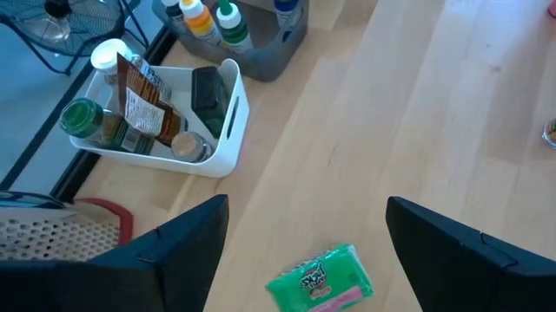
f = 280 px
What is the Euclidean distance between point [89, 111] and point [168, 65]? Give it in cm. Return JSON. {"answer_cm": 18.6}
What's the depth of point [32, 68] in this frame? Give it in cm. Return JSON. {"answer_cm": 165.6}
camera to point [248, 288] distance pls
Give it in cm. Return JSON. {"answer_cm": 32.5}
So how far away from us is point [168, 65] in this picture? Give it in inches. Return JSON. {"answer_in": 17.9}
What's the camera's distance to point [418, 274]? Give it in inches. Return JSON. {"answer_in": 3.3}
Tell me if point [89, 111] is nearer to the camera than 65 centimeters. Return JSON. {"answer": true}
